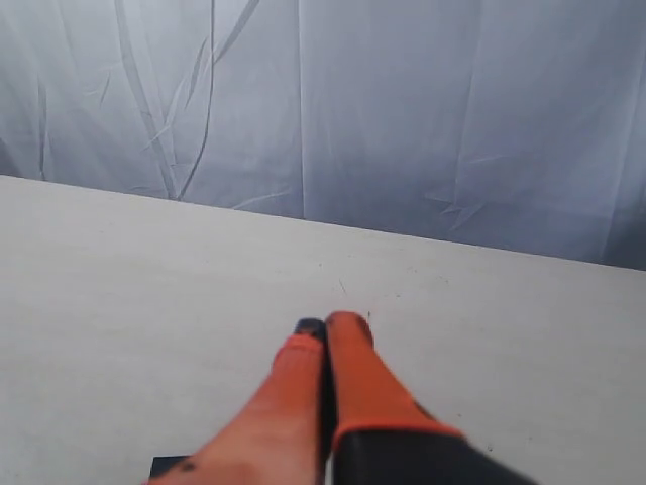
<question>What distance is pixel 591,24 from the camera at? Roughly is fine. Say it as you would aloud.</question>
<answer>Six hundred eighteen millimetres</answer>
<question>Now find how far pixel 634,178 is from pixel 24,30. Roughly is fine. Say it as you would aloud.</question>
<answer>One thousand thirteen millimetres</answer>
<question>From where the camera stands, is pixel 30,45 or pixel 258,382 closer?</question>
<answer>Pixel 258,382</answer>
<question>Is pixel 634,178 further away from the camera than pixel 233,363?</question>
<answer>Yes</answer>
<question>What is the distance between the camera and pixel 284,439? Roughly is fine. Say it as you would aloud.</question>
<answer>Seventy millimetres</answer>
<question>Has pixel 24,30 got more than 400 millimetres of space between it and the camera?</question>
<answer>Yes</answer>
